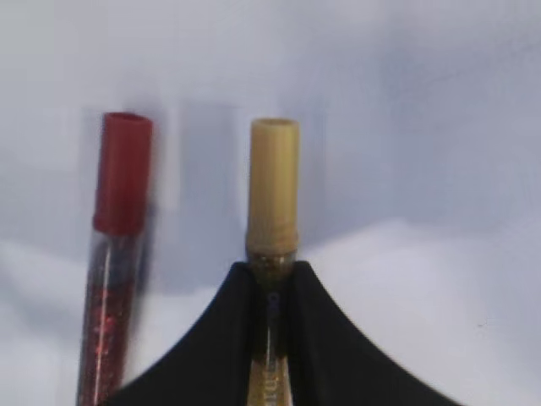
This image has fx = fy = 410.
- Depth-wise, which is further back, point 84,325 or point 246,386?
a. point 84,325 b. point 246,386
- a
- Depth-wise, which is further back, point 355,31 or point 451,364?
a. point 451,364 b. point 355,31
- a
- Depth-wise, which is further back, point 32,327 or point 44,85?
a. point 32,327 b. point 44,85
- a
- Checking: how far is point 246,386 from point 451,364?
a. 1.5 centimetres b. 8.8 centimetres c. 2.6 centimetres d. 4.8 centimetres
- b
- Point 162,266 is how far from the camera?
a. 13.2 centimetres b. 6.6 centimetres
- a
